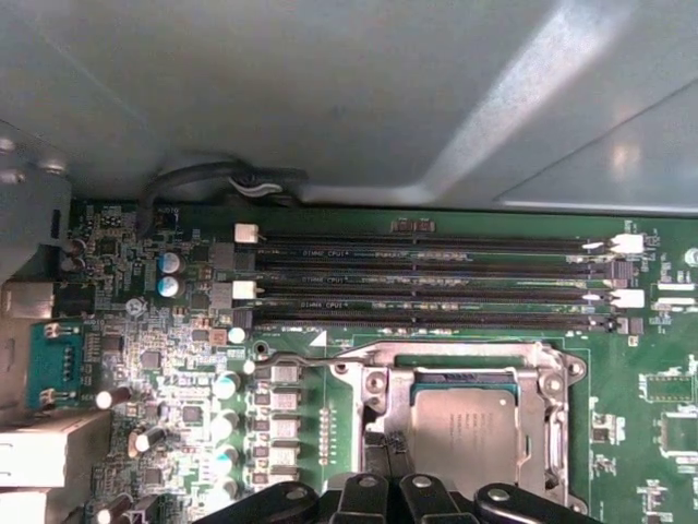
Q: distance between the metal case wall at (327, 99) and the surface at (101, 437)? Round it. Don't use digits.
Fifteen centimetres
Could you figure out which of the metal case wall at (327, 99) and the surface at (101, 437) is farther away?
The surface at (101, 437)
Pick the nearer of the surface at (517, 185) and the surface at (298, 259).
The surface at (517, 185)
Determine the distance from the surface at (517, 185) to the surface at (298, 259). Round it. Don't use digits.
Eight centimetres
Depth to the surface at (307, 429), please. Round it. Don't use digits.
Seventeen centimetres
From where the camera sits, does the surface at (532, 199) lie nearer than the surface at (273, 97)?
No
